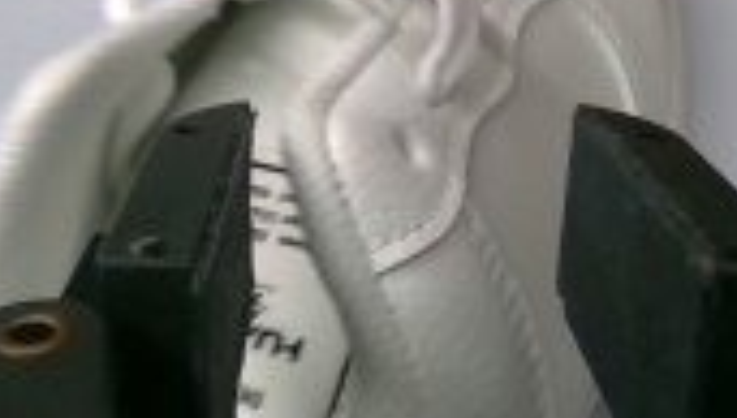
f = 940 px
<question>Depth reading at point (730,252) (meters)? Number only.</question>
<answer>0.074</answer>
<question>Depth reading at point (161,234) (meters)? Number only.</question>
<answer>0.075</answer>
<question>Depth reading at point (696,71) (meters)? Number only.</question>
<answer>0.238</answer>
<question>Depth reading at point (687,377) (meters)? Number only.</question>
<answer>0.076</answer>
